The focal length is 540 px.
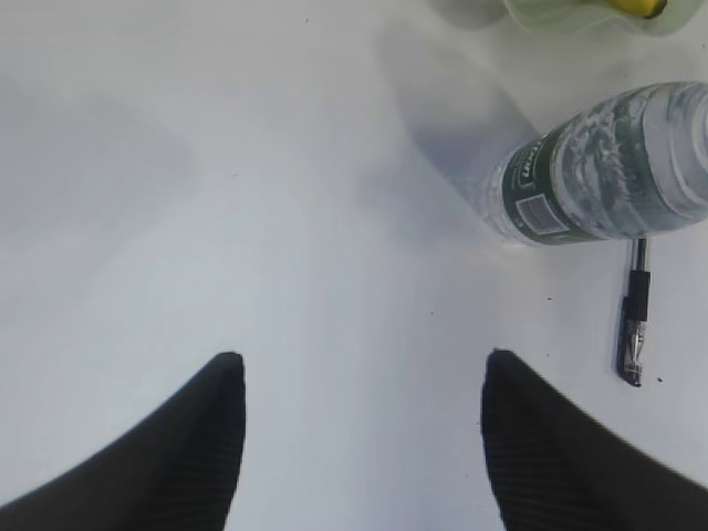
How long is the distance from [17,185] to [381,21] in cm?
21.8

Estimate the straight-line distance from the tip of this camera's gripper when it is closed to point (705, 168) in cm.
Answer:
14.5

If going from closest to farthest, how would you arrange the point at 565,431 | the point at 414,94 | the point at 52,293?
the point at 565,431
the point at 52,293
the point at 414,94

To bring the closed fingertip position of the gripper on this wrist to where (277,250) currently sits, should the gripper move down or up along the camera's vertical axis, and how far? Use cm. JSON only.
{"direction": "up", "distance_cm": 3.1}

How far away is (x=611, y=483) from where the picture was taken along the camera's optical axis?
0.07 metres

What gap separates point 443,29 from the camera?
1.062ft

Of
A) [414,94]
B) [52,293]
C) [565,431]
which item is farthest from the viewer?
[414,94]

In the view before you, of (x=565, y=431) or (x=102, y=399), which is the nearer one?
(x=565, y=431)

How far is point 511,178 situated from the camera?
0.28 metres

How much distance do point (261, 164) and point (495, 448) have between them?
0.745 ft

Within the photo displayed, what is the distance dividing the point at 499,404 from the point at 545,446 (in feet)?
0.07

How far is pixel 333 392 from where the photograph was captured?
30.3cm

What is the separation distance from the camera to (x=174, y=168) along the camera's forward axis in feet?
0.98

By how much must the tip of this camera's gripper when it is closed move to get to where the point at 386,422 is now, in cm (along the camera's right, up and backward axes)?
(1.6, -6.6, -18.6)

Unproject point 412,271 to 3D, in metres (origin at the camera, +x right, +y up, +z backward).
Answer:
(0.034, -0.013, -0.313)

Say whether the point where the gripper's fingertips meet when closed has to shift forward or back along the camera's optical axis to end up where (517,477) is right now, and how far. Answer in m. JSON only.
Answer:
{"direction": "back", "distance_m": 0.022}

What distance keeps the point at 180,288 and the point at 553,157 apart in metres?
0.20

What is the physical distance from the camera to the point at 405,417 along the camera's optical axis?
308 millimetres

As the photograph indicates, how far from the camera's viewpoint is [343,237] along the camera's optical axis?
308 millimetres

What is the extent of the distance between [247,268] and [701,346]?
11.00 inches

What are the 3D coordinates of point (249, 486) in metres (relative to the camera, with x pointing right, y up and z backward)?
(-0.056, -0.128, -0.294)

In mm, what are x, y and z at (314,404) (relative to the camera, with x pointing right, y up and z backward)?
(-21, -86, -301)

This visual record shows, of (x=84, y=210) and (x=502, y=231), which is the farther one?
(x=502, y=231)

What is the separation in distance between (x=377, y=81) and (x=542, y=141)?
0.339ft

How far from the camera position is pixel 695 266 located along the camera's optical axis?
0.34m

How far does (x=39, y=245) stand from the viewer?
0.29 metres

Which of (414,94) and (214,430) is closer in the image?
(214,430)
